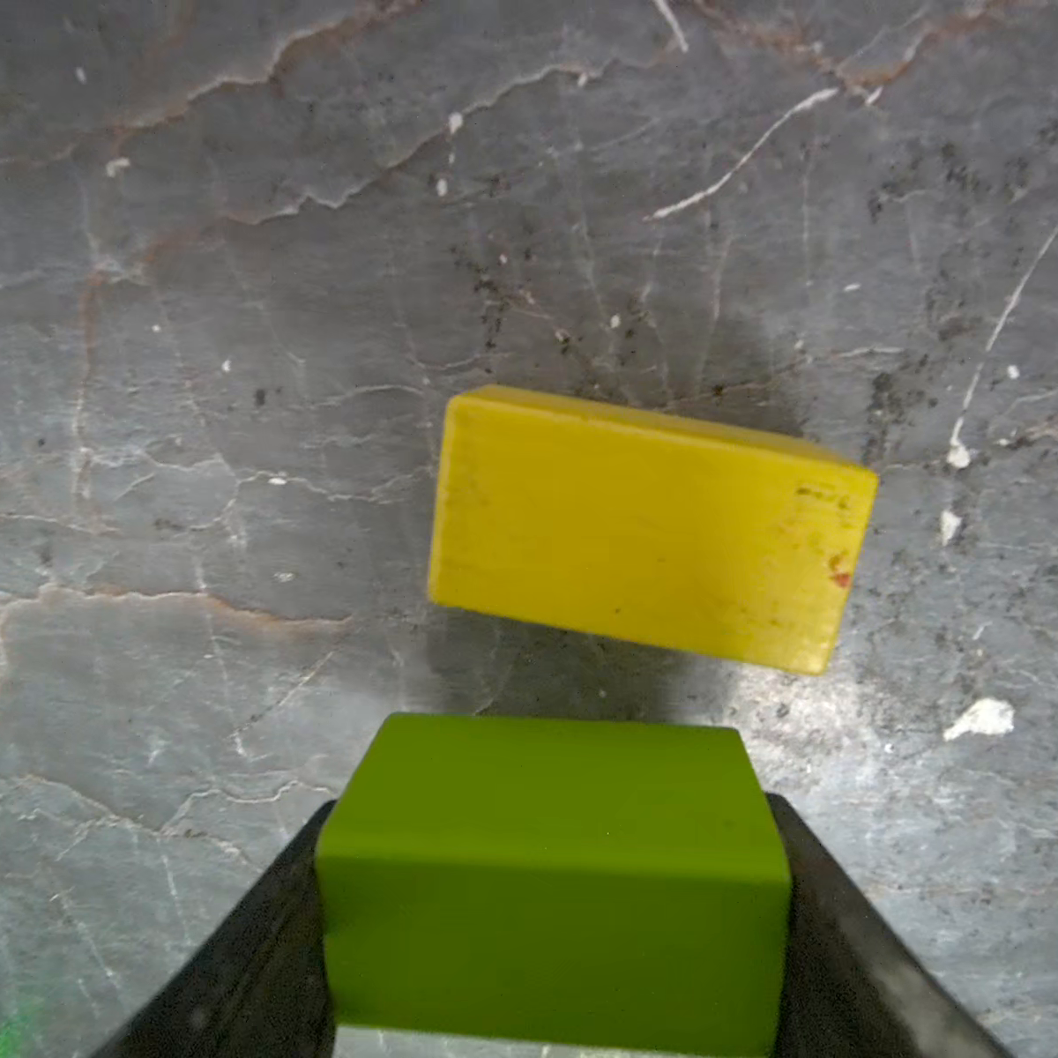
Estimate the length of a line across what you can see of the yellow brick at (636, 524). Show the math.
True size: about 5.9 cm
Endpoints: (438, 487), (856, 567)
Size in pixels = sqrt((856 - 438)^2 + (567 - 487)^2) = 426 px
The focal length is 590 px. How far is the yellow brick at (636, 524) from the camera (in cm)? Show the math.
Depth = focal length * true size / size in pixels = 590 * 5.9 / 426 = 8.2 cm
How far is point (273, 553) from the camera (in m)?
0.120
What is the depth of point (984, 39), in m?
0.091
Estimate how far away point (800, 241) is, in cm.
9.9
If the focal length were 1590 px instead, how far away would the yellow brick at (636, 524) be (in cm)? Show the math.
Depth = focal length * true size / size in pixels = 1590 * 5.9 / 426 = 22.0 cm
